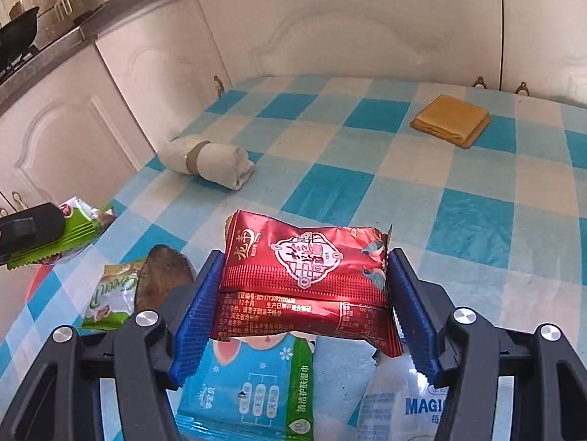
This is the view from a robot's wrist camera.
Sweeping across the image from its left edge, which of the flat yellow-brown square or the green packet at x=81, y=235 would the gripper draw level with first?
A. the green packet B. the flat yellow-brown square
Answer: A
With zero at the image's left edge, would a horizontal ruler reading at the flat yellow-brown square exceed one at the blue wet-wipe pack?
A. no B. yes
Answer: B
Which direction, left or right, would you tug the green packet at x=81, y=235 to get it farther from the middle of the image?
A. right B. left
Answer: B
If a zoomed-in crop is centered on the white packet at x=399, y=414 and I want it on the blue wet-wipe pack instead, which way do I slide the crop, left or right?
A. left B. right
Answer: A
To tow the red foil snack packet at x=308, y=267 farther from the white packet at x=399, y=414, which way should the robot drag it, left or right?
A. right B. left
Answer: B
